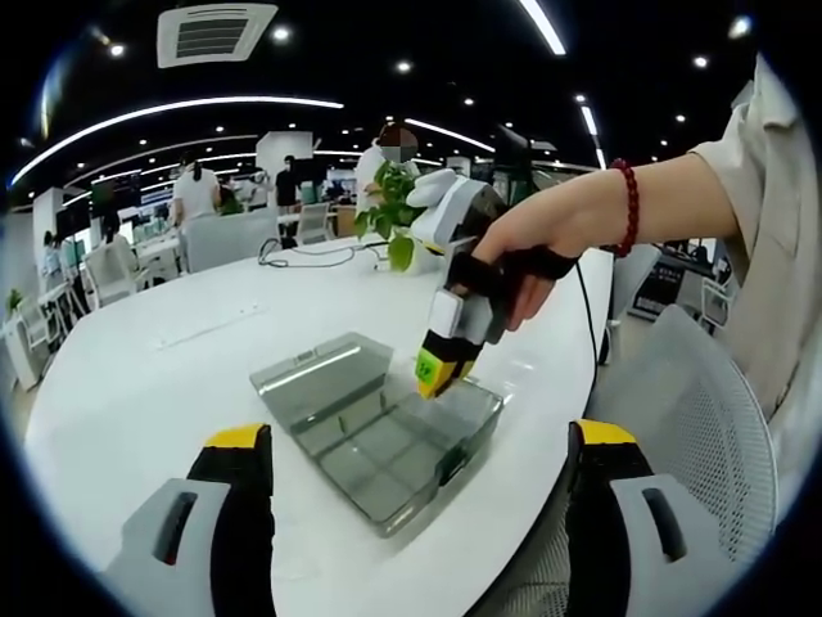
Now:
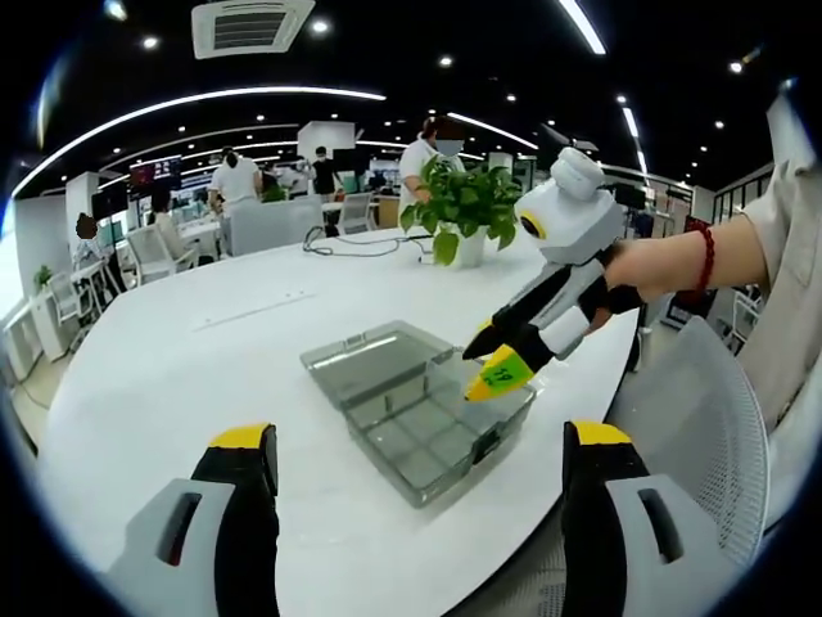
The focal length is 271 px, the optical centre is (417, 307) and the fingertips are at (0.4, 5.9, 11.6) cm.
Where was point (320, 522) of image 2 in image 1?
[280, 558]
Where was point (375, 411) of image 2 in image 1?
[329, 434]
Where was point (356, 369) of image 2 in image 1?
[308, 388]
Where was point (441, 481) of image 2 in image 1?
[405, 509]
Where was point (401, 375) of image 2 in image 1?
[356, 392]
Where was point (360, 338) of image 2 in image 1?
[311, 354]
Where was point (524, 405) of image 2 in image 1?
[492, 415]
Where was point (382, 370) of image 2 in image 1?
[335, 388]
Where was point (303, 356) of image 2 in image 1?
[253, 377]
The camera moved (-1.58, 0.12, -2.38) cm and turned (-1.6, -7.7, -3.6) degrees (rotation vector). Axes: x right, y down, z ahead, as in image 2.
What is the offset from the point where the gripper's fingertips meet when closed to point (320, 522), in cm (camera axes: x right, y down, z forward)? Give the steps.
Same point in image 1: (280, 558)
Lens distortion: too large to triangulate
Estimated depth ~ 15.5 cm
Right of the camera ~ -7.7 cm
Down from the camera ~ 17.2 cm
Offset = (right, down, depth) - fingertips = (-7.7, 17.2, 15.5) - (0.4, 5.9, 11.6) = (-8.1, 11.3, 3.9) cm
Between the fingers? no
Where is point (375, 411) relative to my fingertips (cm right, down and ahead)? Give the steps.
Same point in image 1: (329, 434)
Lens distortion: too large to triangulate
Estimated depth ~ 26.1 cm
Right of the camera ~ -4.3 cm
Down from the camera ~ 10.7 cm
Offset = (right, down, depth) - fingertips = (-4.3, 10.7, 26.1) - (0.4, 5.9, 11.6) = (-4.7, 4.8, 14.5) cm
Between the fingers? no
